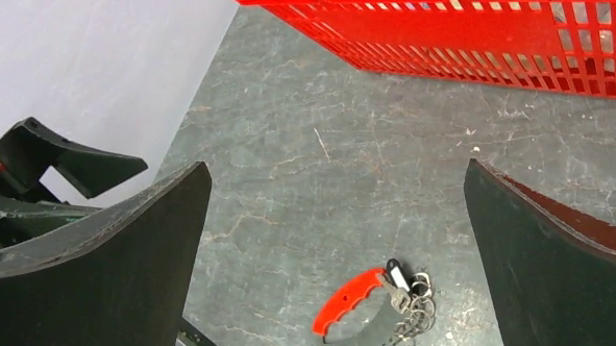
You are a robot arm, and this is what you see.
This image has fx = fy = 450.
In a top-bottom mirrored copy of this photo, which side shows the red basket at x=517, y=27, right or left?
right
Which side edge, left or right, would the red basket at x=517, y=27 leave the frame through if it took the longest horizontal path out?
left
